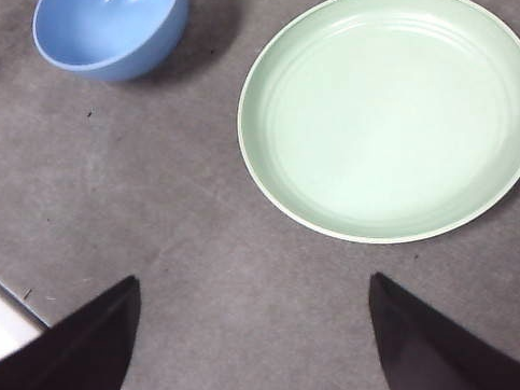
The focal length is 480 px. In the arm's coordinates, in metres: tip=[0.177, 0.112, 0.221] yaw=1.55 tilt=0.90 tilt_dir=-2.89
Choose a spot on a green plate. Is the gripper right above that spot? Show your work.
Green plate: pixel (391, 111)
Going straight down, the gripper lands at: (355, 372)
Error right in the picture: about 0.042 m
Error up in the picture: about 0.173 m
Picture right, in the arm's axes = (cos(yaw), sin(yaw)) = (cos(1.55), sin(1.55)) = (0.021, 1.000)
Picture up, in the arm's axes = (-sin(yaw), cos(yaw)) = (-1.000, 0.021)
Move = error right * picture right + error up * picture up = 0.042 * (0.021, 1.000) + 0.173 * (-1.000, 0.021) = (-0.172, 0.046) m
Goal = tip + move = (0.177, 0.112) + (-0.172, 0.046) = (0.005, 0.158) m
Length of the move = sqrt((-0.172)^2 + 0.046^2) = 0.178 m
Lined up (within 0.02 m)? 0.178 >= 0.02, so no
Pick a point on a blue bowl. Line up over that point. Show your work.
Blue bowl: pixel (111, 8)
Going straight down, the gripper lands at: (355, 372)
Error right in the picture: about -0.197 m
Error up in the picture: about 0.321 m
Picture right, in the arm's axes = (cos(yaw), sin(yaw)) = (cos(1.55), sin(1.55)) = (0.021, 1.000)
Picture up, in the arm's axes = (-sin(yaw), cos(yaw)) = (-1.000, 0.021)
Move = error right * picture right + error up * picture up = -0.197 * (0.021, 1.000) + 0.321 * (-1.000, 0.021) = (-0.325, -0.190) m
Goal = tip + move = (0.177, 0.112) + (-0.325, -0.190) = (-0.148, -0.078) m
Length of the move = sqrt((-0.325)^2 + (-0.190)^2) = 0.376 m
Lined up before the move (within 0.02 m)? 0.376 >= 0.02, so no
